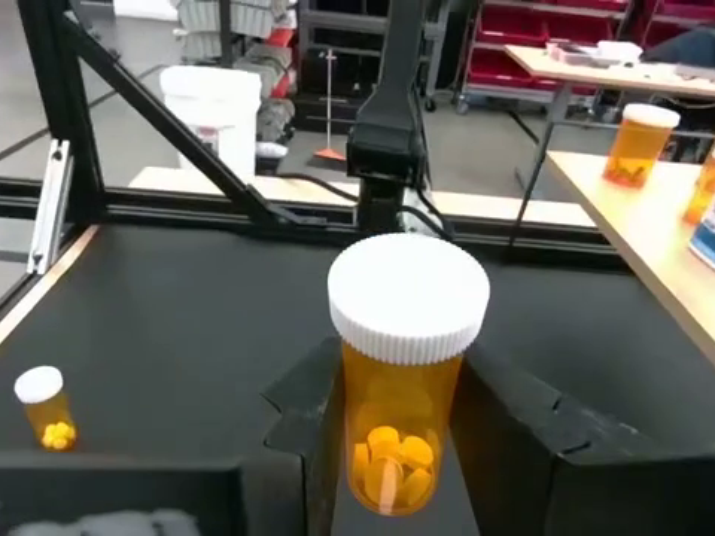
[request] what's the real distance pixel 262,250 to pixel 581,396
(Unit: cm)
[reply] 36.5 cm
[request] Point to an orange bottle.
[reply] 402,390
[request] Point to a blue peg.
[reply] Not in frame
